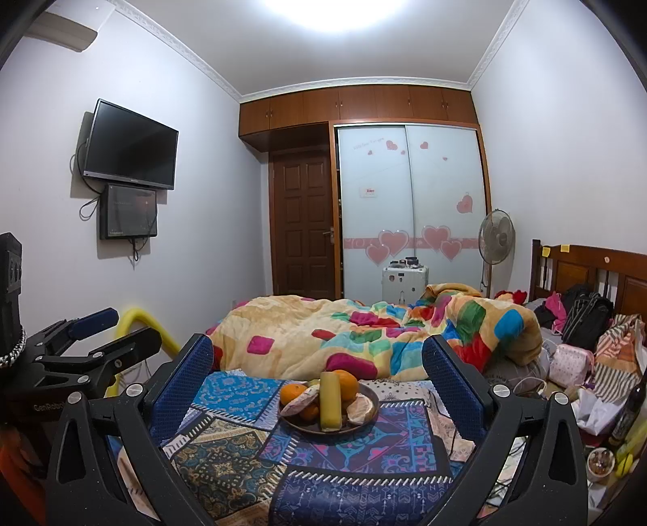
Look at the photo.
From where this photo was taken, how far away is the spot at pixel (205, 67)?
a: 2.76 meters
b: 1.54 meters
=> b
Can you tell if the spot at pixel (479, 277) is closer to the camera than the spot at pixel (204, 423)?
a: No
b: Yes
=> a
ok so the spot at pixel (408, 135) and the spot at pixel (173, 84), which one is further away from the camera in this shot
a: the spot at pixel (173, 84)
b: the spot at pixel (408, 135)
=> b
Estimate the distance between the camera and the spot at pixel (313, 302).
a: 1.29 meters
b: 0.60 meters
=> a
